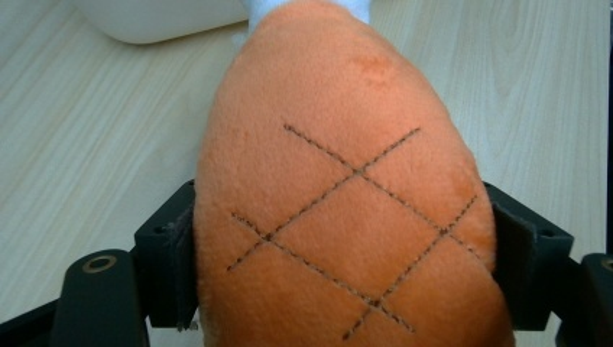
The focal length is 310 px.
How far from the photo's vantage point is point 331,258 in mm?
60

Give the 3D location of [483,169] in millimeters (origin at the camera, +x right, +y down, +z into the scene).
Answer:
(107, -2, 186)

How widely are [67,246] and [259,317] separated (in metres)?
0.15

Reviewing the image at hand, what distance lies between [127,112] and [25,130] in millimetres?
58

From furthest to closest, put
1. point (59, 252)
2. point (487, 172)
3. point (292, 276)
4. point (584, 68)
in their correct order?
point (584, 68)
point (487, 172)
point (59, 252)
point (292, 276)

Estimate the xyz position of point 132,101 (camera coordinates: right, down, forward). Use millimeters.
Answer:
(-105, -43, 188)

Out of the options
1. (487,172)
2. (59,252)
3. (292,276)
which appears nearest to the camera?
(292,276)

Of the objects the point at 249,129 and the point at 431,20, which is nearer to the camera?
the point at 249,129

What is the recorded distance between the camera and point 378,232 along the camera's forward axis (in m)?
0.06

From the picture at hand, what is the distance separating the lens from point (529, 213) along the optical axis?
0.07 metres

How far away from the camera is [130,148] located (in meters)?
0.18

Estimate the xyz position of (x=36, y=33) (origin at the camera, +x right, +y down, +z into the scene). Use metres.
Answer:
(-0.172, -0.089, 0.200)

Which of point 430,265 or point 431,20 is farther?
point 431,20

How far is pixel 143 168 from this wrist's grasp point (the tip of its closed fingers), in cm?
12.1

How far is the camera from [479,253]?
6.6cm

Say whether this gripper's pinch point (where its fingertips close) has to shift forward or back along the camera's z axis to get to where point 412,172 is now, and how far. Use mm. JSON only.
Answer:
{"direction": "back", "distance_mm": 49}

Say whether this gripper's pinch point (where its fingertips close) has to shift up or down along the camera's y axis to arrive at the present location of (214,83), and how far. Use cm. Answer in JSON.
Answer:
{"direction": "up", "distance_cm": 6.3}

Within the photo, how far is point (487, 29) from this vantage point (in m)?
0.22

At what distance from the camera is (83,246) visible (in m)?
0.16

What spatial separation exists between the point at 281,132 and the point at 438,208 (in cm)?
3.6

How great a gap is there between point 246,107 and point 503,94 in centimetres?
19.8

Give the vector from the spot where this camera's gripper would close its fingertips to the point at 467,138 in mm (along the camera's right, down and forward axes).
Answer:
(90, -28, 80)

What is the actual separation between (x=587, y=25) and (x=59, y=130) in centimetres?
35.8

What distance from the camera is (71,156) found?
177 mm

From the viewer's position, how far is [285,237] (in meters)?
0.06
